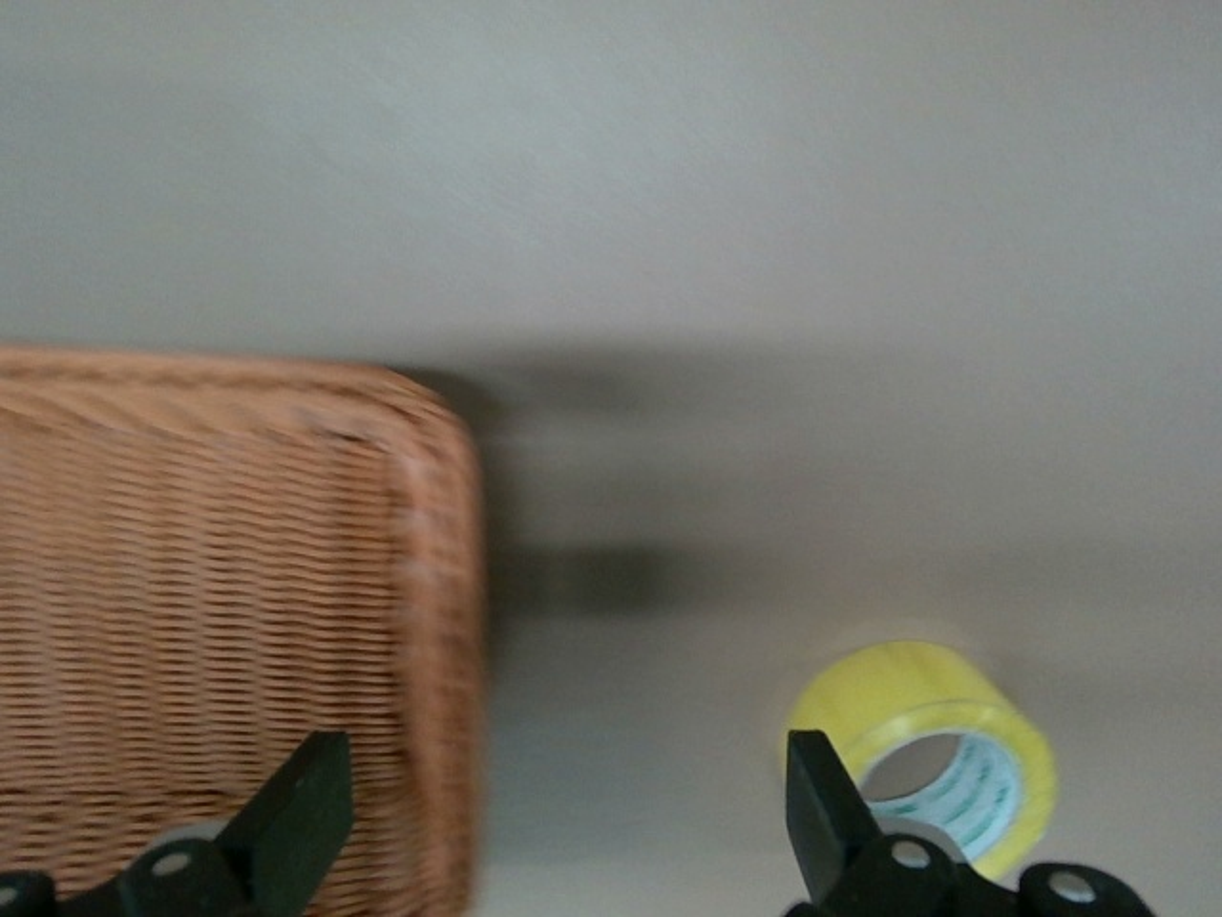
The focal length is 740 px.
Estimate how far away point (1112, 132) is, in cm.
28.9
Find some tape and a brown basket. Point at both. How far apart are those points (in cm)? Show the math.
Tape: at (892, 696), depth ~ 31.6 cm
Brown basket: at (239, 539), depth ~ 30.1 cm
Difference across the image ~ 28.1 cm
Depth difference = 31.6 - 30.1 = 1.5 cm
Total distance = sqrt(difference across the image**2 + depth difference**2) = sqrt(28.1**2 + 1.5**2) = 28.1 cm
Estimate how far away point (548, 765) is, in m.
0.349
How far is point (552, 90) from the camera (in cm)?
27.0
